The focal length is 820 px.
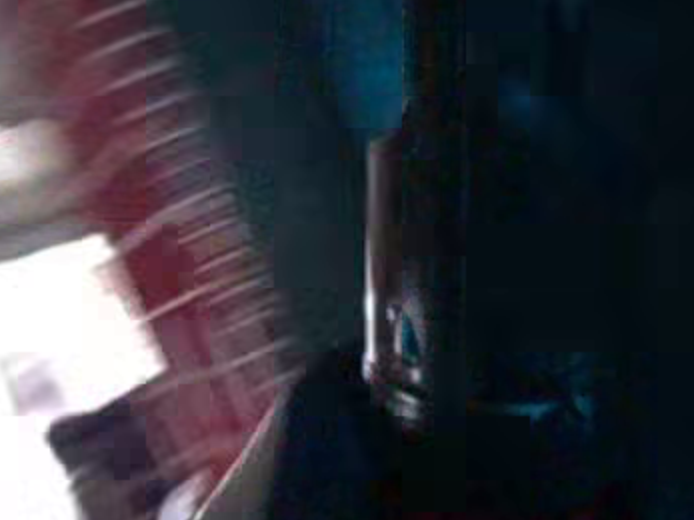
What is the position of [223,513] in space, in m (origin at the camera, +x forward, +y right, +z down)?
(0.062, -0.009, 0.019)

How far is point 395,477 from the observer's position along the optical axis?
65 mm

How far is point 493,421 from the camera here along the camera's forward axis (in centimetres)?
6.3

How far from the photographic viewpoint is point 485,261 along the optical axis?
0.204 feet

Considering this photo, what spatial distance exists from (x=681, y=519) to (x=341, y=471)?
26 millimetres

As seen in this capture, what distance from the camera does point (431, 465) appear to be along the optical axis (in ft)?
0.211

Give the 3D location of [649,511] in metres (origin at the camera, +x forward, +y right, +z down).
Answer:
(0.059, 0.023, 0.019)

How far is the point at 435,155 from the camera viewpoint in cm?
6.4

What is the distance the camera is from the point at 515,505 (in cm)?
6.2

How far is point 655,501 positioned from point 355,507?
2.3 cm

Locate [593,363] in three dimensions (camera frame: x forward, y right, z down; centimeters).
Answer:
(6.2, 1.9, 0.8)

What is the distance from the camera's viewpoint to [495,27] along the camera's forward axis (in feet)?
0.206

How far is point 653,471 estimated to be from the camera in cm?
6.1

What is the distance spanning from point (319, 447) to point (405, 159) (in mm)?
24

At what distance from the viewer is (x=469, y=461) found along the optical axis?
6.3cm
